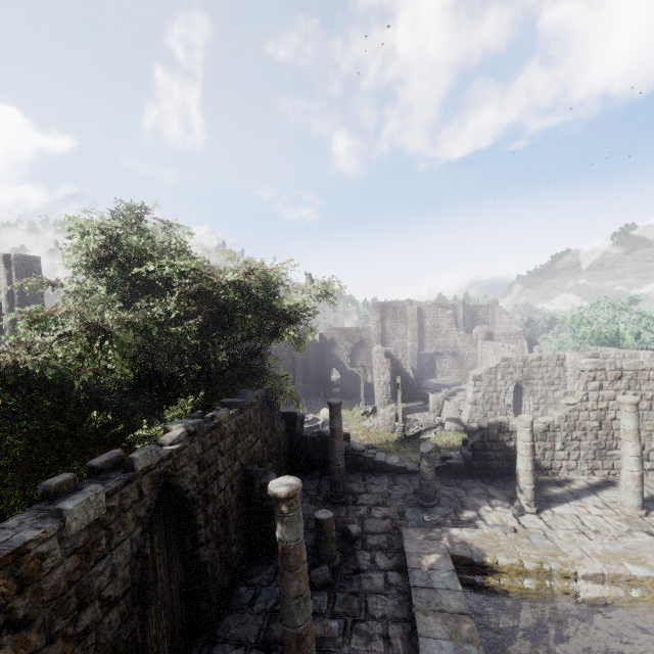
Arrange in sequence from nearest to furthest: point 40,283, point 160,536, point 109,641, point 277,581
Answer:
point 109,641 → point 160,536 → point 277,581 → point 40,283

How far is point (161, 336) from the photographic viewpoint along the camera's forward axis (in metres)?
10.0

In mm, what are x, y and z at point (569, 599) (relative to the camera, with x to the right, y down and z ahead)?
(6181, 6936, 8328)

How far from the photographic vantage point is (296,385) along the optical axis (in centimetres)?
4206

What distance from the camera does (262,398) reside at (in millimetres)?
11617

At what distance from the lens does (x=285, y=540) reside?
5.84m

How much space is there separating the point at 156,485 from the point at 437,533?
853cm

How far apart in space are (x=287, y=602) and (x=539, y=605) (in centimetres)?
676

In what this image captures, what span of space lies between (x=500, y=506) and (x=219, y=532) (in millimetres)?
10044

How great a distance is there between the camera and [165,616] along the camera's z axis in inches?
256

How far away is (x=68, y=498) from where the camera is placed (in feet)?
15.7

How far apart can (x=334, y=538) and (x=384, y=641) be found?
269 centimetres

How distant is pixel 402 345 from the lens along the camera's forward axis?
4603cm

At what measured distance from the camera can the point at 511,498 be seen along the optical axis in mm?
12648

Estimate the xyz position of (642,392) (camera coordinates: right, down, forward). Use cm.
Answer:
(1306, 273, 1355)

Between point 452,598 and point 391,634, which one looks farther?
point 452,598

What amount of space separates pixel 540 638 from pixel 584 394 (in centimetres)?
982

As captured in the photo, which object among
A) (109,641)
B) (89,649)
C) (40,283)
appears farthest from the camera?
(40,283)

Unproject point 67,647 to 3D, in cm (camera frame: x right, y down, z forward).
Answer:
(-337, 417, 425)

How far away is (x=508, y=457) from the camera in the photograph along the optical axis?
14266 millimetres

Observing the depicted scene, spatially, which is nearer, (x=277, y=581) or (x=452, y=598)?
(x=452, y=598)

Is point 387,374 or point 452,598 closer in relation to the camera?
point 452,598

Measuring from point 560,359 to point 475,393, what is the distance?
22.3 feet
